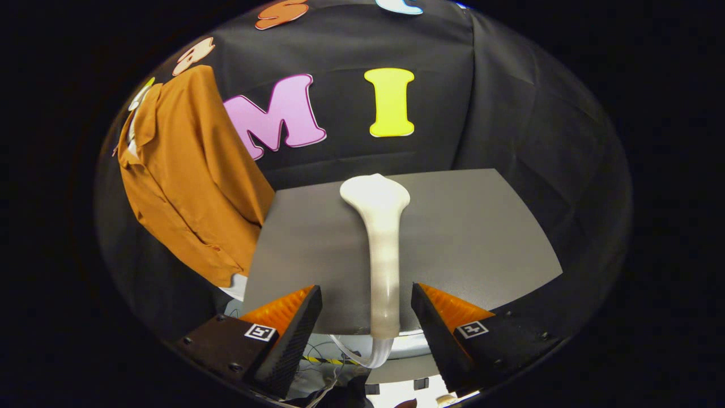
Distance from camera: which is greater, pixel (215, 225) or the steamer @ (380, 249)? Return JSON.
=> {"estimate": "pixel (215, 225)"}
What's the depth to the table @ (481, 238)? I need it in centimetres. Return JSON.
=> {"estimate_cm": 23.9}
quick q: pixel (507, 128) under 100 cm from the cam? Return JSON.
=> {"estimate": true}
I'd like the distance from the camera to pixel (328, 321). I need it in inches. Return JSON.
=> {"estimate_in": 7.3}
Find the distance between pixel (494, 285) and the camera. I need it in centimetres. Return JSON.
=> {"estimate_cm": 18.7}
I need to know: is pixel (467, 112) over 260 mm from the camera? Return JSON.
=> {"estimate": true}
